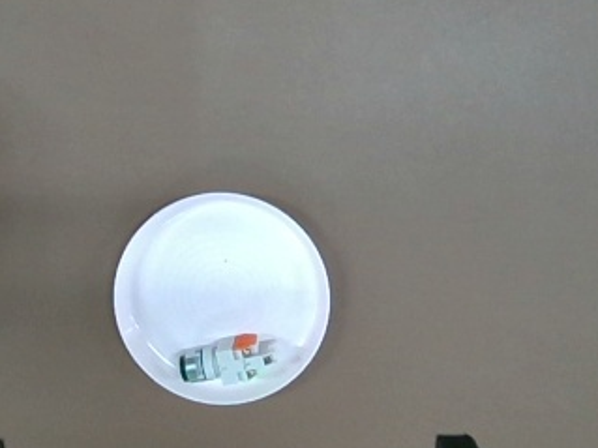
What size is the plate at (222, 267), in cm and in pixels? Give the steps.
True size: about 18.3 cm
Edge pixels: (115, 298), (328, 298)
Size in pixels = 328 - 115 = 213 px
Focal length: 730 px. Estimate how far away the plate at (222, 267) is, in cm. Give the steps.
Depth = focal length * true size / size in pixels = 730 * 18.3 / 213 = 62.7 cm
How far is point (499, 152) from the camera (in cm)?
61.2
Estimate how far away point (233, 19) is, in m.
0.612
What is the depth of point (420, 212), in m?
0.619
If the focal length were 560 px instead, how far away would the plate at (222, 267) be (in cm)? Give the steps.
Depth = focal length * true size / size in pixels = 560 * 18.3 / 213 = 48.1 cm
